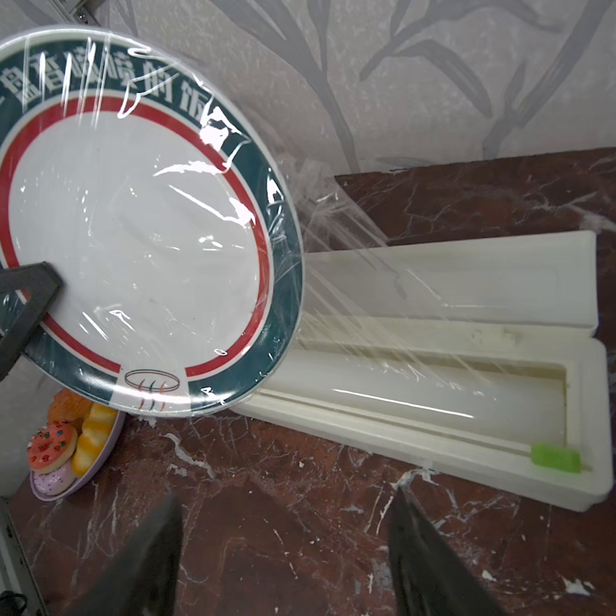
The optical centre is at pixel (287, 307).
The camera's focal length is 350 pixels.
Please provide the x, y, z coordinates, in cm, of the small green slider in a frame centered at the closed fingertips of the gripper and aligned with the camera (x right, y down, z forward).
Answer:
(16.5, 3.1, 10.9)
